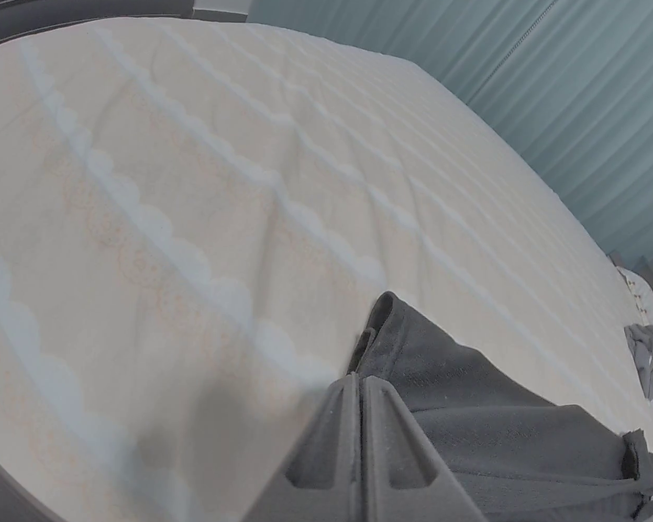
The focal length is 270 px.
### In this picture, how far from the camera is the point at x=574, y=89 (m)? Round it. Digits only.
0.84

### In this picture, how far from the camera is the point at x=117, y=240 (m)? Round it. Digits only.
0.11

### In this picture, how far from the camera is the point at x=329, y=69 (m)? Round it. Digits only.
0.38

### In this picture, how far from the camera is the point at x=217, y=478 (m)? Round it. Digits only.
0.08

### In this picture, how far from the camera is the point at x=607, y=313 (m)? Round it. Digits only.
0.41

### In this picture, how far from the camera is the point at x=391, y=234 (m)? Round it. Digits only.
0.21

